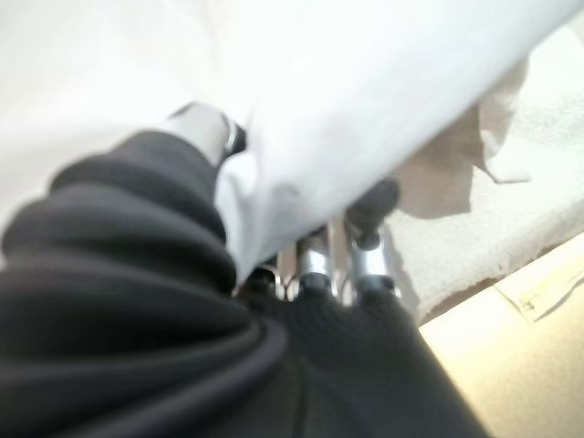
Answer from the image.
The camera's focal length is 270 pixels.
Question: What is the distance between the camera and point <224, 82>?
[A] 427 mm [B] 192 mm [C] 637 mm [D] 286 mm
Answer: [D] 286 mm

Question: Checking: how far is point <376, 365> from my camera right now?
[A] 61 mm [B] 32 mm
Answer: [A] 61 mm

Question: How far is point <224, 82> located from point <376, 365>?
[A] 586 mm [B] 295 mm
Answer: [B] 295 mm

